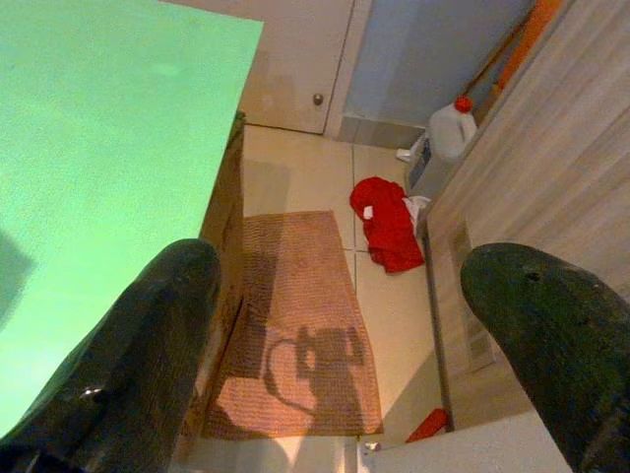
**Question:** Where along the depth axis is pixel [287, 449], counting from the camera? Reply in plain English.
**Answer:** The distance between the lens and pixel [287, 449] is 744 millimeters.

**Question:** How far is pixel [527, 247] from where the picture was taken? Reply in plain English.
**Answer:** Seen from the camera, pixel [527, 247] lies at a depth of 86 millimeters.

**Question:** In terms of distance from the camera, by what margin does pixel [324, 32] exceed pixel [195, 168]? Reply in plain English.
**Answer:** Relative to pixel [195, 168], pixel [324, 32] is further back by 580 millimeters.

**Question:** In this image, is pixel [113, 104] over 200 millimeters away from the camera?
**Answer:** Yes

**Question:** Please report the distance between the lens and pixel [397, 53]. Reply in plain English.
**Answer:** From the lens, pixel [397, 53] is about 919 millimeters away.

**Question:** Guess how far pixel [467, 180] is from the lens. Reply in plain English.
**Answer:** The range from the camera to pixel [467, 180] is 758 millimeters.

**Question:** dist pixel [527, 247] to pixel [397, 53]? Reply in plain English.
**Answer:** Taking depth into account, pixel [527, 247] and pixel [397, 53] are 946 millimeters apart.

